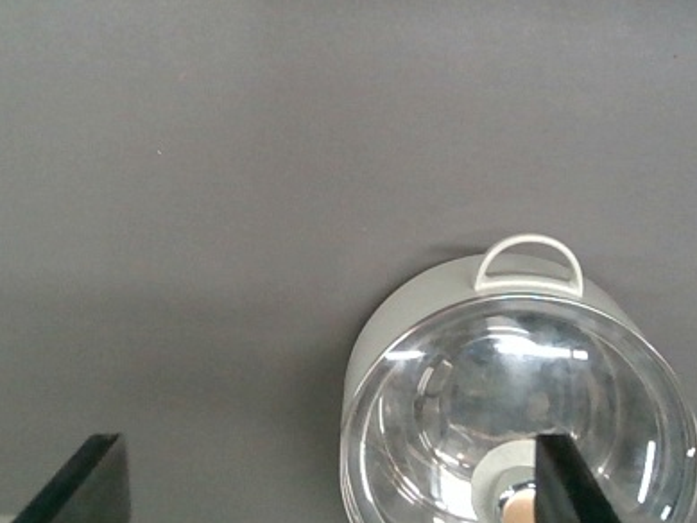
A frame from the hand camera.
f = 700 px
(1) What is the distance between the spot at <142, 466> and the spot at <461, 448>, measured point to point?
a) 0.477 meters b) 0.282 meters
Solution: b
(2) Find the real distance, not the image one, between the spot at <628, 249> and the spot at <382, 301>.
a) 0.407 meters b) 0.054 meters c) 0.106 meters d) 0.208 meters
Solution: d
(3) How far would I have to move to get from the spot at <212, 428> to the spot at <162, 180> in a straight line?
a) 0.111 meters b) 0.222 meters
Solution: b
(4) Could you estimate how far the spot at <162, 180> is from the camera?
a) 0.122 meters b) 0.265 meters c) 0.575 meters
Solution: c
